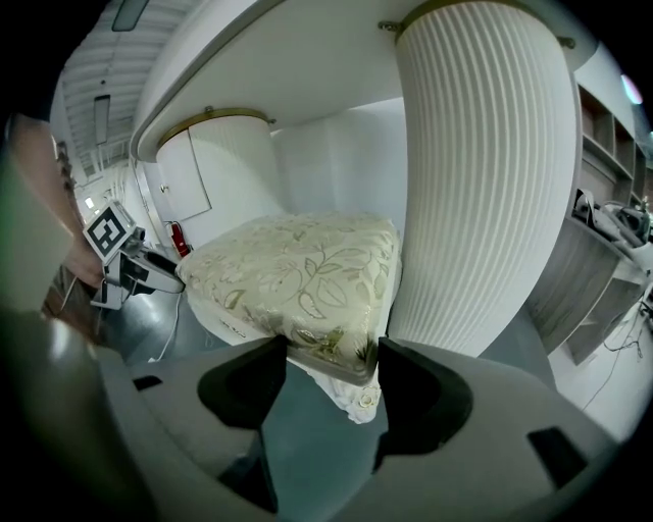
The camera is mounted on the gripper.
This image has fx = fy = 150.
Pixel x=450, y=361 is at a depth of 52 mm.
